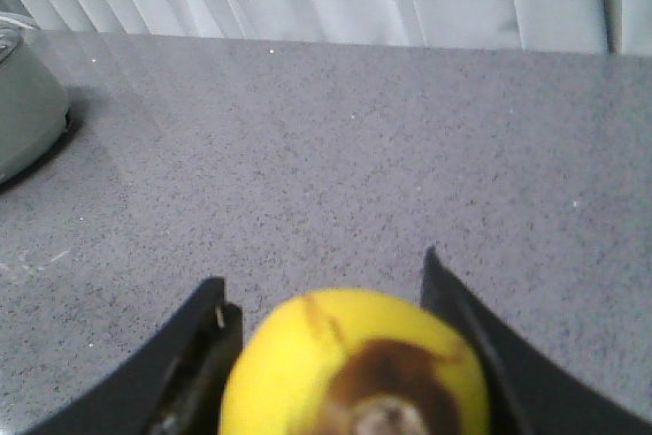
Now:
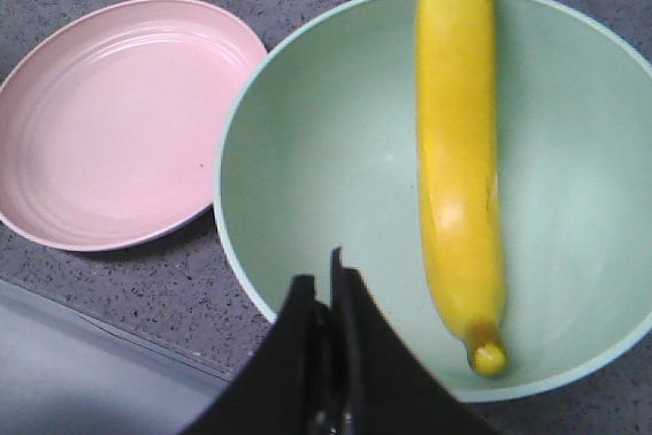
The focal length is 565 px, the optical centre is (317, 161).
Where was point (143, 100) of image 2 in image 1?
out of view
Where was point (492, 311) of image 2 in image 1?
out of view
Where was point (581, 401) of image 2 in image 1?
out of view
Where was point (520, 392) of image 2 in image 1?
out of view
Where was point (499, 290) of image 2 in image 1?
out of view
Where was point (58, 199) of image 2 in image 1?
out of view
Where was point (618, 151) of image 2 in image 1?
out of view
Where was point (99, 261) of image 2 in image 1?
out of view
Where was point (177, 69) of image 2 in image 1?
out of view
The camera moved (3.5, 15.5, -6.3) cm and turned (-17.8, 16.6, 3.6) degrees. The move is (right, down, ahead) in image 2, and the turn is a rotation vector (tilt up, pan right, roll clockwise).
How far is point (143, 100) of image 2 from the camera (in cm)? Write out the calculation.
In image 1: out of view, so can't triangulate
Depth by eye ≈ 39.9 cm
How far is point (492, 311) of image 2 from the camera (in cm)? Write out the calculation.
In image 1: out of view, so can't triangulate
Depth by eye ≈ 25.3 cm
